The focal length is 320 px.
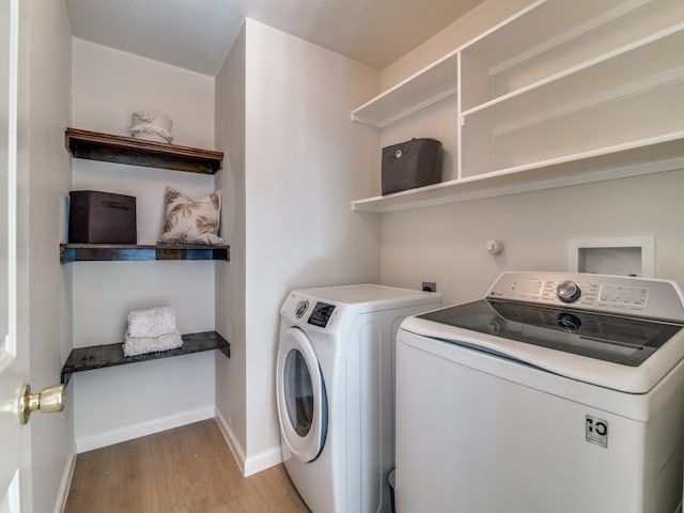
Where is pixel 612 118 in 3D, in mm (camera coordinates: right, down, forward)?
(1035, -529, 1209)

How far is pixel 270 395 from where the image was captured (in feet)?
5.85

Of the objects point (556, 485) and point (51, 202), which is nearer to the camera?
point (556, 485)

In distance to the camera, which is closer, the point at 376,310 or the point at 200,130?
the point at 376,310

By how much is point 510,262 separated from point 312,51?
1.67 metres

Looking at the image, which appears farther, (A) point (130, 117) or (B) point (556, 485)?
(A) point (130, 117)

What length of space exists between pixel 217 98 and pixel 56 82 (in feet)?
3.14

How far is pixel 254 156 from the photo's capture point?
173cm

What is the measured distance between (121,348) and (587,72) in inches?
103

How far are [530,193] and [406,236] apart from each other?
30.8 inches

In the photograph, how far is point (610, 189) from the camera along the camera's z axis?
4.02 ft

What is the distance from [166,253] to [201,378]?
1.01m

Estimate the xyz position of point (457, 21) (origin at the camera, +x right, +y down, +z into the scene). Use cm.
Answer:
(64, -130, 175)

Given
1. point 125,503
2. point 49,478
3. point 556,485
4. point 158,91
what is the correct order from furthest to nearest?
1. point 158,91
2. point 125,503
3. point 49,478
4. point 556,485

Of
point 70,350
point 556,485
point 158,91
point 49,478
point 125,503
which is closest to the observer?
point 556,485

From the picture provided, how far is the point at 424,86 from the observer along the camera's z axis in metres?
1.73

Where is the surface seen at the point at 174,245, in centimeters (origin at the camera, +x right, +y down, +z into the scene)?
(-100, -7, 189)

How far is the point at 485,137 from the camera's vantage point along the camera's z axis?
5.05 ft

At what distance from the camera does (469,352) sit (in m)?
0.84

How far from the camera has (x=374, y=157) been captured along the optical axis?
2.23 meters

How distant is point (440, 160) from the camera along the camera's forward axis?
173 cm

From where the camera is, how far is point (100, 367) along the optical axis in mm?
1687

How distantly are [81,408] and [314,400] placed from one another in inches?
63.3
